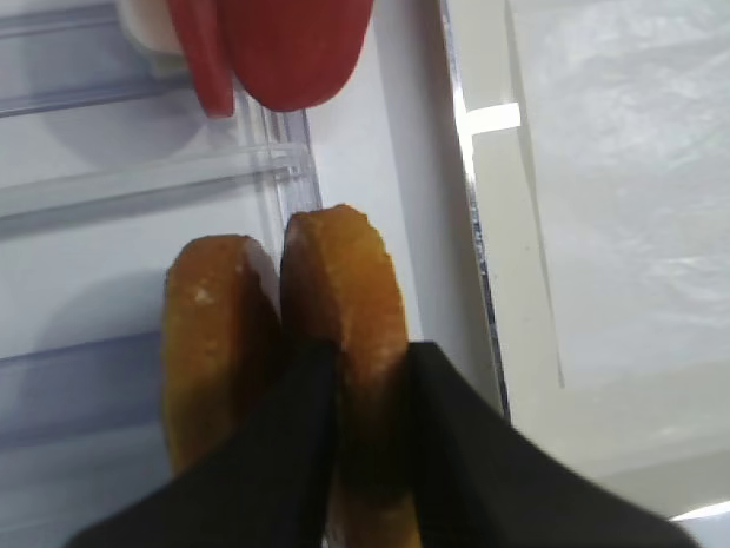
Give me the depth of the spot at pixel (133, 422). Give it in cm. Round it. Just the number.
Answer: 23
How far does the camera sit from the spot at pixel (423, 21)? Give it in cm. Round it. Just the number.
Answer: 23
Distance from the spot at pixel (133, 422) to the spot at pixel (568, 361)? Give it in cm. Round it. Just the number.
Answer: 17
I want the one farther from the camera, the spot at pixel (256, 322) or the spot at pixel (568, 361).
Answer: spot at pixel (568, 361)
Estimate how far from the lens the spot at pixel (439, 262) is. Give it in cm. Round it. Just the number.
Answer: 23
